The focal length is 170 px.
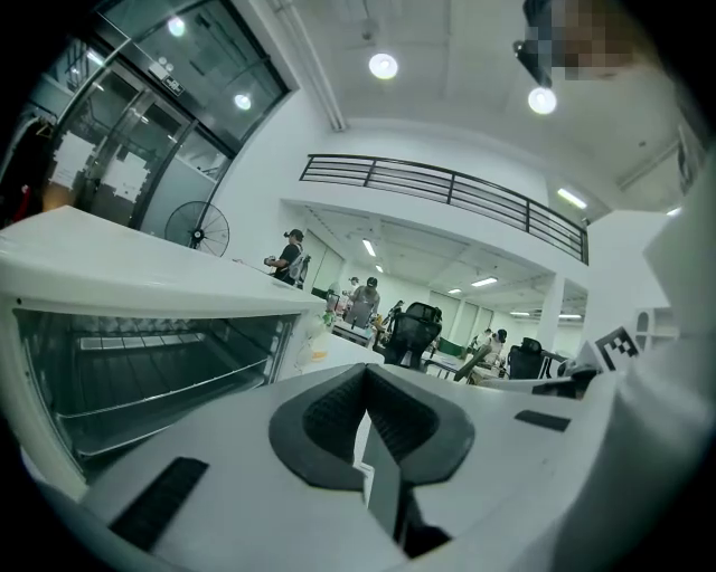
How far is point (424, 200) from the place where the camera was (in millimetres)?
2381

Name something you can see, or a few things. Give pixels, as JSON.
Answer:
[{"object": "wire rack", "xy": [169, 388]}]

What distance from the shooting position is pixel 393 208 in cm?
248.5

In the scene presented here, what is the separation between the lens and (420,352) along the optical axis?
1.633m

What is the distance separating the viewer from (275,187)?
109.37 inches

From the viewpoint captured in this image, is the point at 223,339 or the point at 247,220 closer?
the point at 223,339

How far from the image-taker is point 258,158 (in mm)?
2198

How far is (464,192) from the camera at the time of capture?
2401mm

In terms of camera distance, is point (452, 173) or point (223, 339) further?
point (452, 173)

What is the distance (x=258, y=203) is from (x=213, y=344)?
3.192 m

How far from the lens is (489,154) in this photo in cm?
243.5

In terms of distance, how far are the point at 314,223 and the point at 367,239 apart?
5.220ft

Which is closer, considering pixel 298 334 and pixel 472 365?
pixel 298 334

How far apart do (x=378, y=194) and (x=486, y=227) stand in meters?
1.752

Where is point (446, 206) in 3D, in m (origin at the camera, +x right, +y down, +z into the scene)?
(1.311, -1.200, 2.292)

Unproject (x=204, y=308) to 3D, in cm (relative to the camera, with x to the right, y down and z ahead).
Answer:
(-11.9, 1.9, 10.1)

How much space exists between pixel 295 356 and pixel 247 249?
321.3 centimetres

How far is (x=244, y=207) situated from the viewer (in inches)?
93.25
